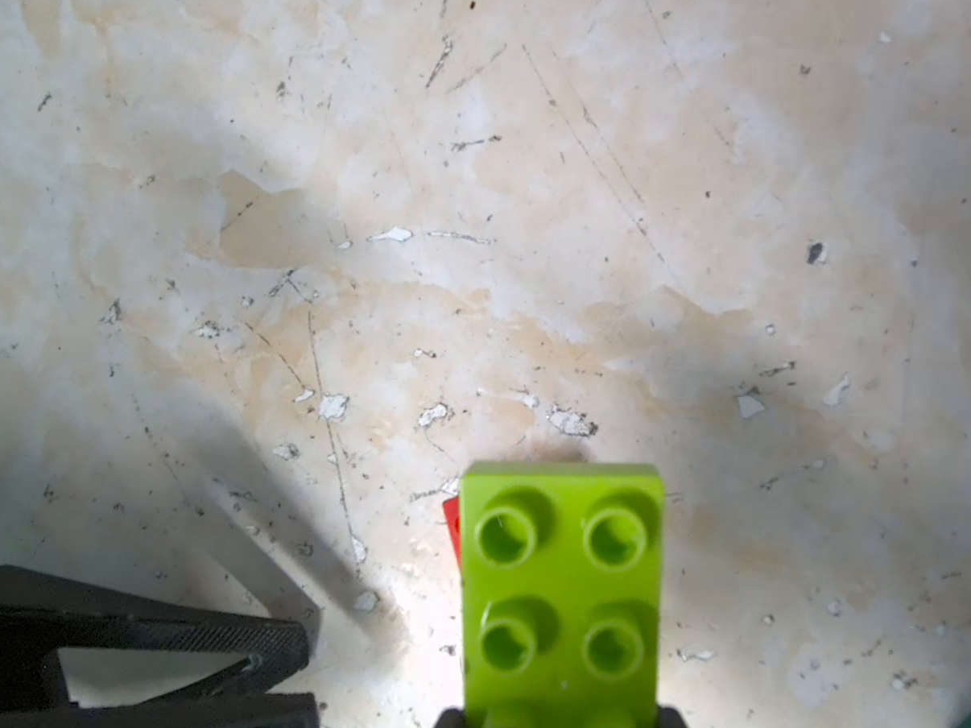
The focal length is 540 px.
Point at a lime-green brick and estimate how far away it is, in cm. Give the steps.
Pixel: (559, 527)
Opposite edges: (464, 669), (656, 671)
Apparent size = √((656 − 464)² + (671 − 669)²) = 192 px
True size ≈ 3.0 cm
Distance = focal length × true size ÷ apparent size = 540 × 3.0 ÷ 192 = 8.4 cm
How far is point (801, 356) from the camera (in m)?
0.156
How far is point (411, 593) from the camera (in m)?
0.168
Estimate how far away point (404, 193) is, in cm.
17.3
